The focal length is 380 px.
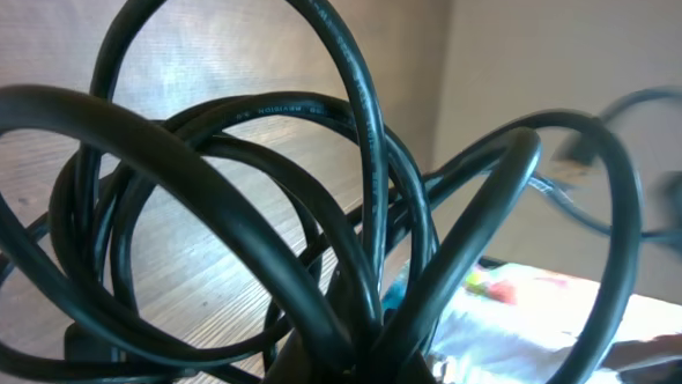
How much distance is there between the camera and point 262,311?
0.376m

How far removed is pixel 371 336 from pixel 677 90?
871 mm

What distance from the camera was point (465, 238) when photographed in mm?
67

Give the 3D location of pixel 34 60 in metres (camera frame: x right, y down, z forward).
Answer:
(-0.135, -0.058, 0.168)

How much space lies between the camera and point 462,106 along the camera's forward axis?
84.0 cm

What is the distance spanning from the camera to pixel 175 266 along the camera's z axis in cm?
26.4

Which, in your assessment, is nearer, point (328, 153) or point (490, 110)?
point (328, 153)

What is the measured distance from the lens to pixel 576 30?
0.701 meters

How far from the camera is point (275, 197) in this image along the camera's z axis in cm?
35.2

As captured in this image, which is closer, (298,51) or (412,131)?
(298,51)

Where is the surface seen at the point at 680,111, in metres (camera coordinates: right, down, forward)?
(0.629, -0.149, 0.669)

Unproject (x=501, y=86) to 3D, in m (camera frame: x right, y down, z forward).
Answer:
(0.343, -0.226, 0.789)

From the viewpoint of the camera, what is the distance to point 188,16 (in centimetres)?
23.2

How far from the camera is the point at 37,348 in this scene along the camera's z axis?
19.4cm

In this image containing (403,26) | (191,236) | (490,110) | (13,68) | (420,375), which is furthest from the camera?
(490,110)

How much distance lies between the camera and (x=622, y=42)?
675 mm

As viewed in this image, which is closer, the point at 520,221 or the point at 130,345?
the point at 130,345

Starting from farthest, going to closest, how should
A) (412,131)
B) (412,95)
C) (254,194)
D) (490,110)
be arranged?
(490,110)
(412,131)
(412,95)
(254,194)

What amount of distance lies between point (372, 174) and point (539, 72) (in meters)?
0.806

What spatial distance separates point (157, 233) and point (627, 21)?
838 millimetres

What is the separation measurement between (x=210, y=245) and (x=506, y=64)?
72.5 cm

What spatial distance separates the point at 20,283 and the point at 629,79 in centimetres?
90.0

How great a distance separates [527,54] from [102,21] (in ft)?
2.543
